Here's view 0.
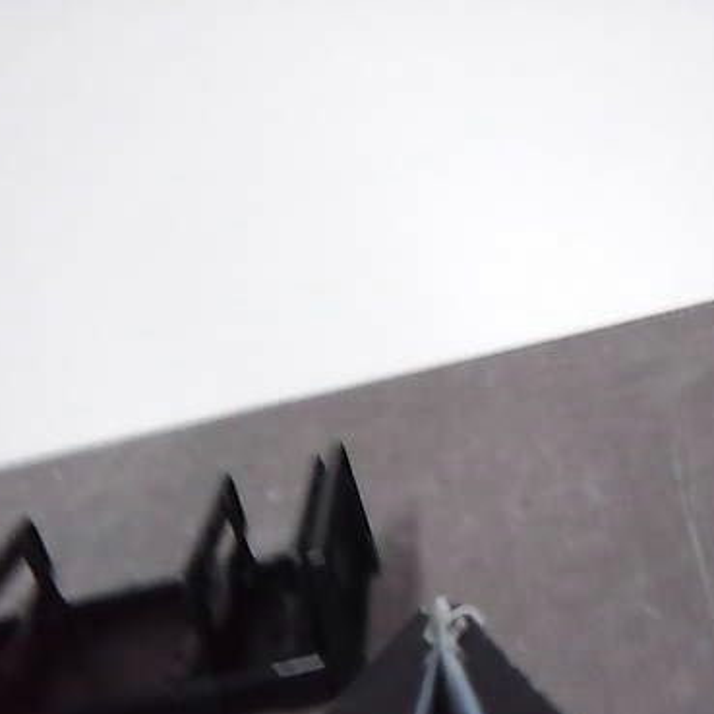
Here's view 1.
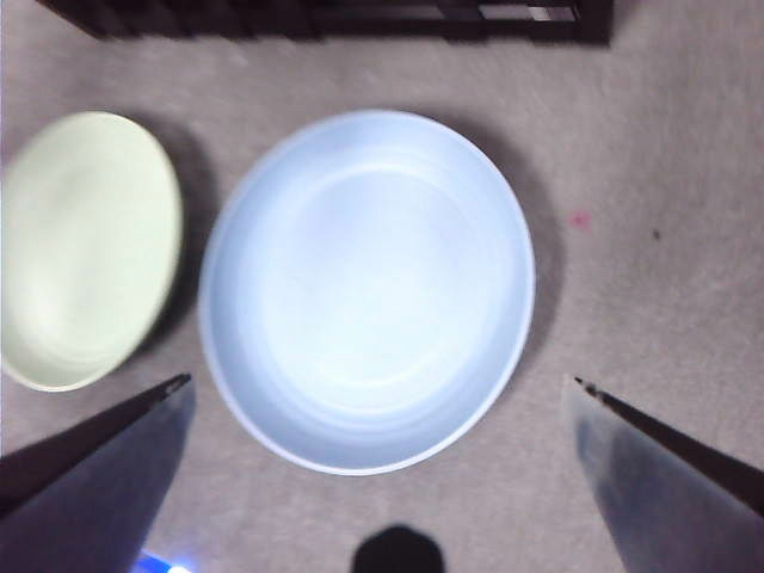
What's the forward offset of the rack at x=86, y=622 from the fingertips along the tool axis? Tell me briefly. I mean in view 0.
0.316 m.

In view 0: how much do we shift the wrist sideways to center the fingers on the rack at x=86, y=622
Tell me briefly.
For the rack at x=86, y=622: 0.205 m left.

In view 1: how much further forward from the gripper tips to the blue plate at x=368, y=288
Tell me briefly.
Estimated 0.182 m.

